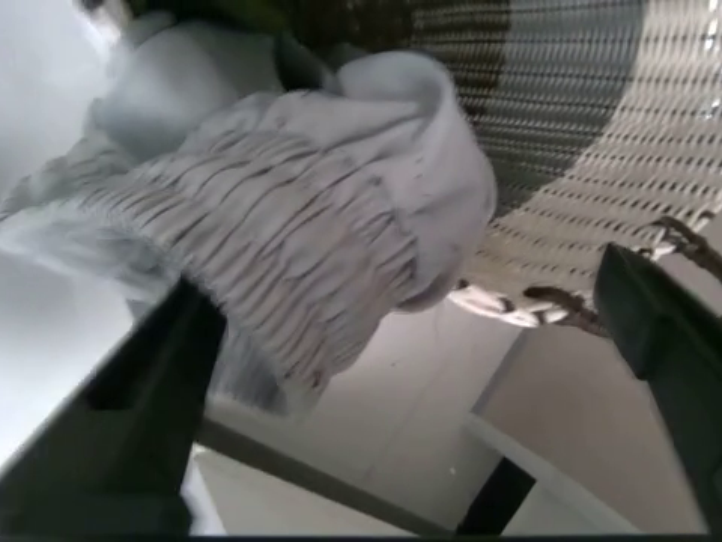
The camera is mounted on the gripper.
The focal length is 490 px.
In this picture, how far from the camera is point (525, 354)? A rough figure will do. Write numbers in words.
one hundred centimetres

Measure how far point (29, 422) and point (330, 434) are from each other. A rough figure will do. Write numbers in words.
forty-four centimetres

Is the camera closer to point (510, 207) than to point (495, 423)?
yes

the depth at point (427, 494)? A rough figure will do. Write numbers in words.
one hundred three centimetres

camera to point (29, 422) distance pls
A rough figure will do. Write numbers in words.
fifty-seven centimetres

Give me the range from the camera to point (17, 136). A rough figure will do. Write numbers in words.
forty-nine centimetres

